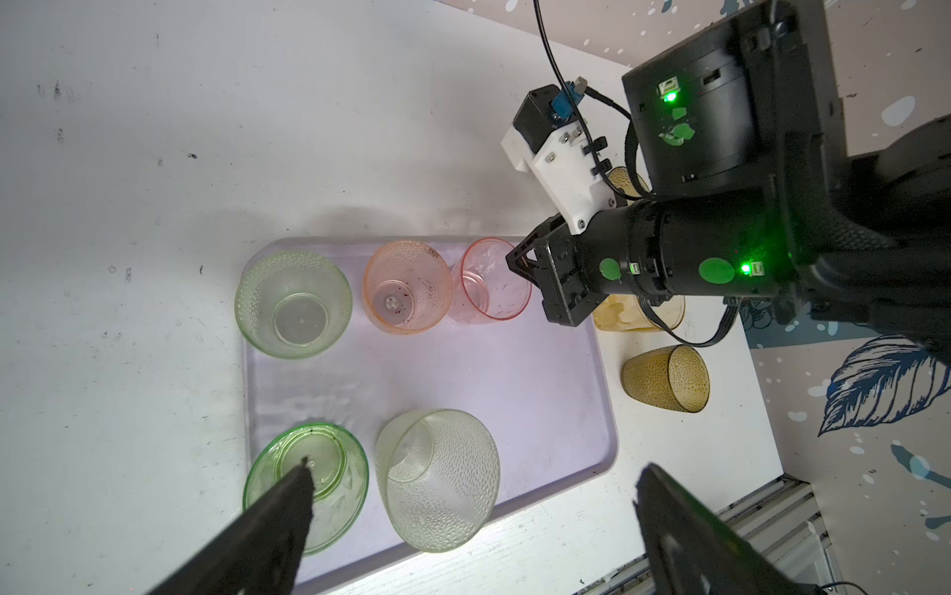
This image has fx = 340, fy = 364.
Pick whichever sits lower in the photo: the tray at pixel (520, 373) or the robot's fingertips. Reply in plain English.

In the photo, the robot's fingertips appear lower than the tray at pixel (520, 373).

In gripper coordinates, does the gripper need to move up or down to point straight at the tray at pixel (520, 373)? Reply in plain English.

Move down.

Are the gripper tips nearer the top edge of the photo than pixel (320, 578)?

Yes.

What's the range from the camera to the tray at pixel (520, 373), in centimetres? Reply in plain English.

It's 38.7 centimeters away.

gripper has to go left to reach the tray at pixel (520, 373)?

No.

